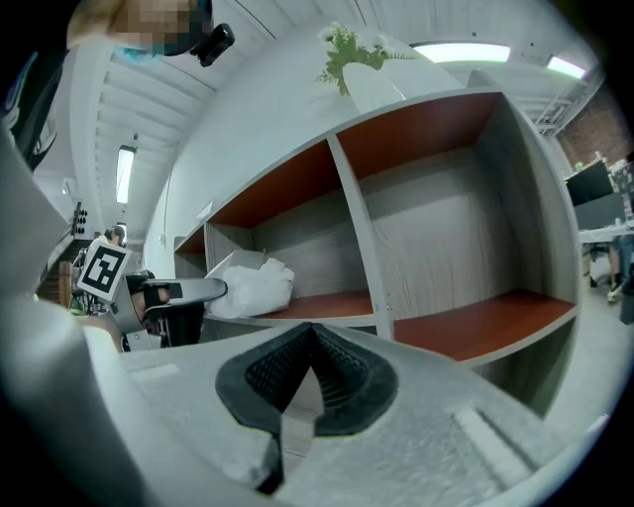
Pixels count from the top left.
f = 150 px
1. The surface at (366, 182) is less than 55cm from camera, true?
yep
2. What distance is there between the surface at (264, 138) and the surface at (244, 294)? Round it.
Estimated: 47cm.
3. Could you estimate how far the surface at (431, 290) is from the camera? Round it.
The depth is 21cm.
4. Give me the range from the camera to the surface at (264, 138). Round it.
About 39cm from the camera.
